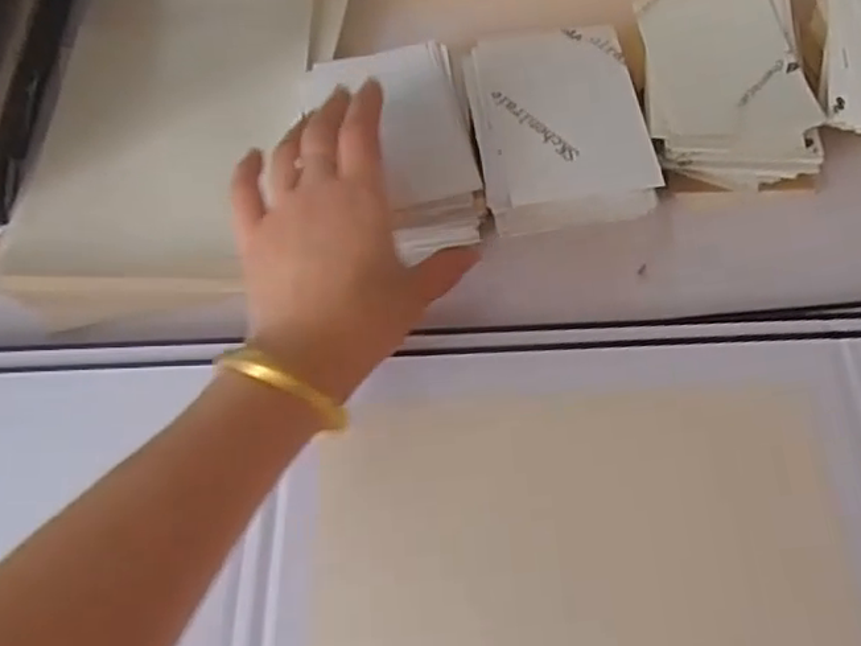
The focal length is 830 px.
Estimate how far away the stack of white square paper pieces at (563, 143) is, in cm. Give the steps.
Edges: (545, 31), (582, 225)
Real size ≈ 11.3 cm
Size in the image = √((582 - 545)² + (225 - 31)²) = 197 px
Depth = focal length · real size / size in the image = 830 · 11.3 / 197 = 47.6 cm
